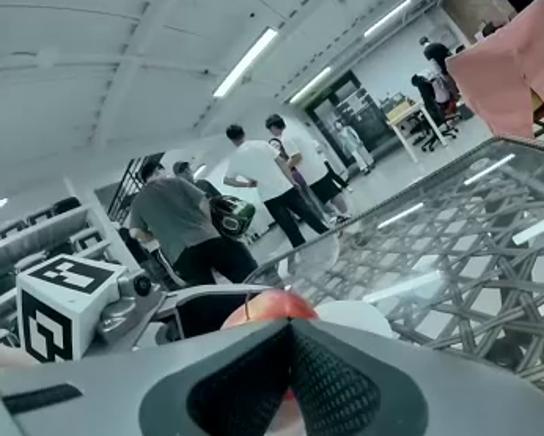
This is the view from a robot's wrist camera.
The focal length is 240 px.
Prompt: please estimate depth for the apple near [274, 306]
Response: ~0.16 m

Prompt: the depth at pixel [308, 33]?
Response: ~3.51 m

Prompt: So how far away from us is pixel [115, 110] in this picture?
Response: ~2.31 m

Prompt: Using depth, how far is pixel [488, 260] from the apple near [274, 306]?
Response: ~0.17 m

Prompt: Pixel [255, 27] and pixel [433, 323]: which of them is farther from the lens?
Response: pixel [255, 27]

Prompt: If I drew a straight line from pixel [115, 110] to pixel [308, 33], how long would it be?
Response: ~3.42 m

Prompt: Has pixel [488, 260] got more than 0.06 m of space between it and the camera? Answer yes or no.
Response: yes

